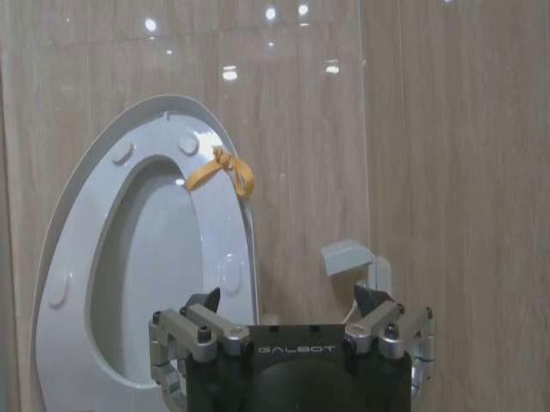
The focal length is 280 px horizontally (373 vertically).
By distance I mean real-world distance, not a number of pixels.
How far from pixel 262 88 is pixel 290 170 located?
188 mm

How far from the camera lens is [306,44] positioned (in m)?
0.785

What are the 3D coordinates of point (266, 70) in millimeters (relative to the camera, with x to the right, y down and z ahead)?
(-27, -292, 787)

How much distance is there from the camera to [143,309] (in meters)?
0.505

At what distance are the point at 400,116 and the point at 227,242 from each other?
395 millimetres

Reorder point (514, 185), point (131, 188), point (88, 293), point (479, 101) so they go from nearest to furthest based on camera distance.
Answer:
point (514, 185) → point (479, 101) → point (88, 293) → point (131, 188)

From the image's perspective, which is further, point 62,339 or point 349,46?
point 349,46

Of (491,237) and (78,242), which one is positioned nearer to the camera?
(491,237)

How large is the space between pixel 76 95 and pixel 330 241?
2.596ft

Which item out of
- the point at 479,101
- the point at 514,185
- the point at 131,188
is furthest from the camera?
the point at 131,188

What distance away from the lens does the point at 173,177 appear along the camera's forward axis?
51.8 cm

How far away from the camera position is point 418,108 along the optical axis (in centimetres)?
50.3

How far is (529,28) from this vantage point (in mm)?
286

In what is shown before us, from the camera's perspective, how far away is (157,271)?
0.509m

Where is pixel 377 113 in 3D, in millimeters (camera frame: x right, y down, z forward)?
(250, -177, 691)

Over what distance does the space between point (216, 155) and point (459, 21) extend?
0.392 m

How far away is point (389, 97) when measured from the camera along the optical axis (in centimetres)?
61.9

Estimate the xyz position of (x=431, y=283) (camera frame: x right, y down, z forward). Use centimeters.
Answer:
(26.7, 9.6, 47.9)

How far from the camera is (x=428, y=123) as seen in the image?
470mm

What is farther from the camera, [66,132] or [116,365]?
[66,132]

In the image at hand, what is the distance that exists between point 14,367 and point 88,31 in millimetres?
768

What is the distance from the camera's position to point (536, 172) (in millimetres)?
281

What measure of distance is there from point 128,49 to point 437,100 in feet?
2.602
